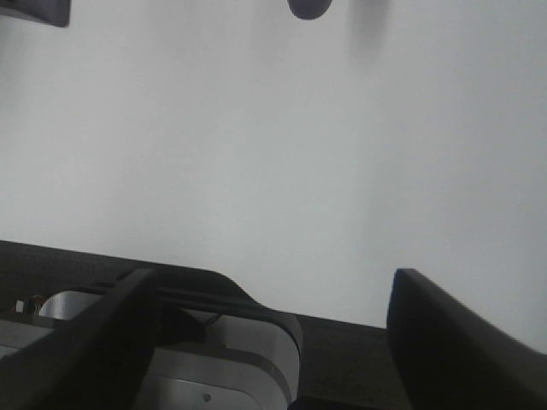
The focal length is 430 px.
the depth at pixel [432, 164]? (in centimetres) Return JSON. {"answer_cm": 34.9}
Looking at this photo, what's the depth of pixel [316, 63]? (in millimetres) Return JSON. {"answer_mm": 362}
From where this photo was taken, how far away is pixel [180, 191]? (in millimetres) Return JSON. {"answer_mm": 379}
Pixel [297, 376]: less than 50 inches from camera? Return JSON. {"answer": true}
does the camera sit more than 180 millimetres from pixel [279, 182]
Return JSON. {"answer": true}
